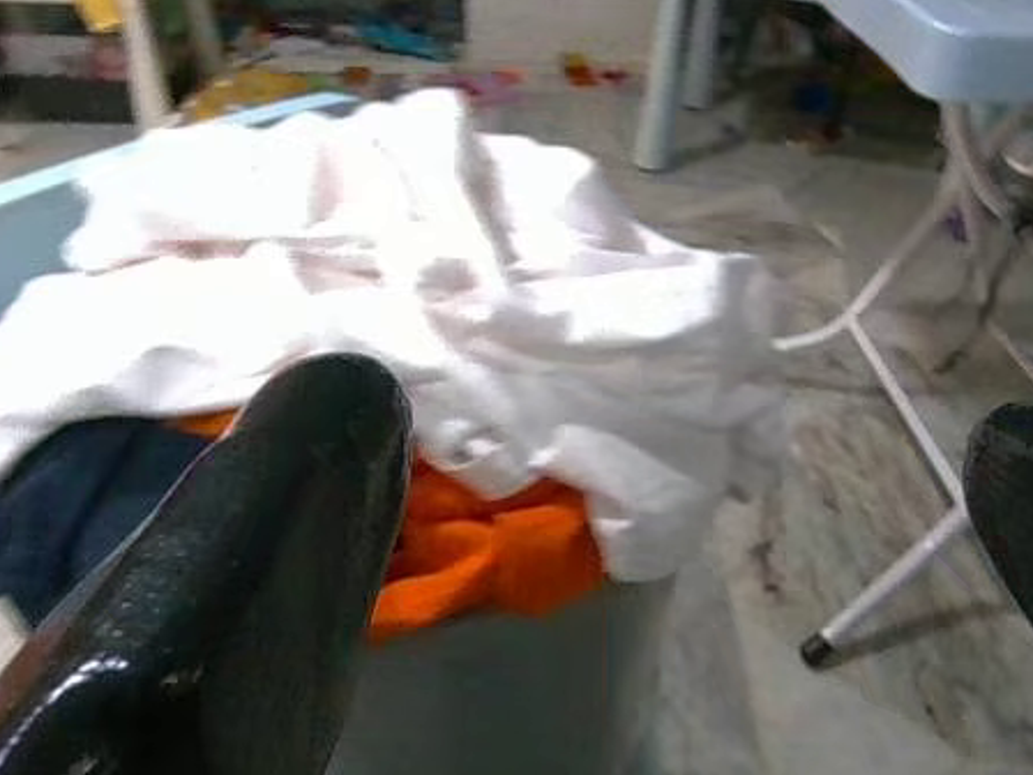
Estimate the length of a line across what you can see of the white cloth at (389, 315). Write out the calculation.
True size ≈ 28.6 cm
Edges: (65, 272), (773, 367)
Size in pixels = √((773 − 65)² + (367 − 272)²) = 714 px
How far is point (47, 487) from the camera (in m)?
0.317
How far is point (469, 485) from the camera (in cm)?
33.2
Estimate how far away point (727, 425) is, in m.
0.369
